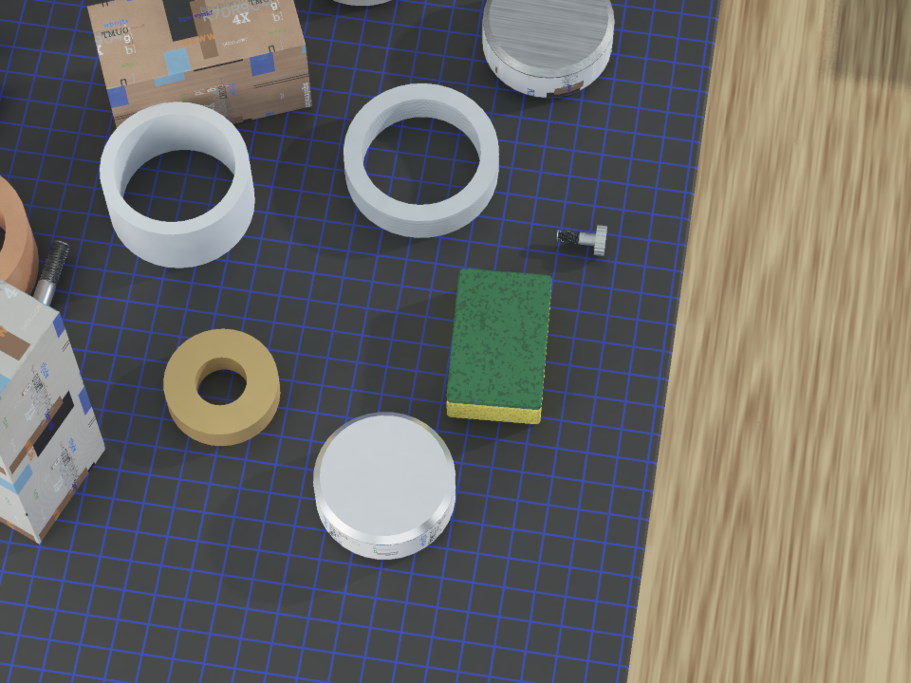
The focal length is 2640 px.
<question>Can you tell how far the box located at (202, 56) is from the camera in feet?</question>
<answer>About 5 feet</answer>
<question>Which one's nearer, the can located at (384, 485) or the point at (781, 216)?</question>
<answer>The can located at (384, 485)</answer>
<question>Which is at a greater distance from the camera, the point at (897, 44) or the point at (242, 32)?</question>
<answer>The point at (897, 44)</answer>
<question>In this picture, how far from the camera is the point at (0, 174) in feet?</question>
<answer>About 6 feet</answer>
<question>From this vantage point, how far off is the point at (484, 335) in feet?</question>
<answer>About 5 feet</answer>
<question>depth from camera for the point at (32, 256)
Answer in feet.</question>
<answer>About 5 feet</answer>
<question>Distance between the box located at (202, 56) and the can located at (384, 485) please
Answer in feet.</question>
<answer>About 1 foot</answer>
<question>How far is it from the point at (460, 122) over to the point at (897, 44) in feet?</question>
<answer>About 3 feet</answer>
